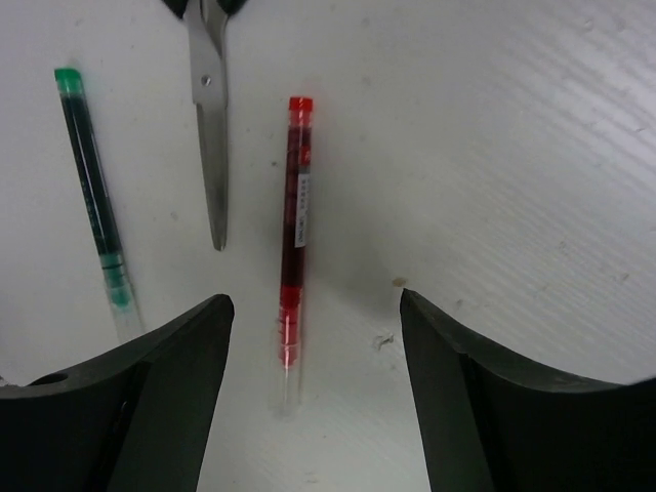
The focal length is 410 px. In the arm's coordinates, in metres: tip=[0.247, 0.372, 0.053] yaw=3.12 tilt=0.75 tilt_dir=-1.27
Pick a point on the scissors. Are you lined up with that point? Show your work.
Scissors: at (206, 15)
Where the gripper would land if it went straight down: (333, 284)
Gap right in the picture ≈ -0.047 m
Gap up in the picture ≈ 0.107 m
Picture right, in the arm's axes = (cos(yaw), sin(yaw)) = (cos(3.12), sin(3.12)) = (-1.000, 0.022)
Picture up, in the arm's axes = (-sin(yaw), cos(yaw)) = (-0.022, -1.000)
Move = gap right * picture right + gap up * picture up = -0.047 * (-1.000, 0.022) + 0.107 * (-0.022, -1.000) = (0.045, -0.108) m
Goal = tip + move = (0.247, 0.372) + (0.045, -0.108) = (0.292, 0.264) m
Distance to move = sqrt(0.045^2 + (-0.108)^2) = 0.117 m
Lined up (within 0.02 m)? 0.117 >= 0.02, so no
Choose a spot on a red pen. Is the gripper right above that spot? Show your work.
Red pen: at (297, 181)
Where the gripper would land if it went straight down: (333, 284)
Gap right in the picture ≈ -0.012 m
Gap up in the picture ≈ 0.043 m
Picture right, in the arm's axes = (cos(yaw), sin(yaw)) = (cos(3.12), sin(3.12)) = (-1.000, 0.022)
Picture up, in the arm's axes = (-sin(yaw), cos(yaw)) = (-0.022, -1.000)
Move = gap right * picture right + gap up * picture up = -0.012 * (-1.000, 0.022) + 0.043 * (-0.022, -1.000) = (0.011, -0.043) m
Goal = tip + move = (0.247, 0.372) + (0.011, -0.043) = (0.258, 0.329) m
Distance to move = sqrt(0.011^2 + (-0.043)^2) = 0.044 m
Lined up (within 0.02 m)? 0.044 >= 0.02, so no
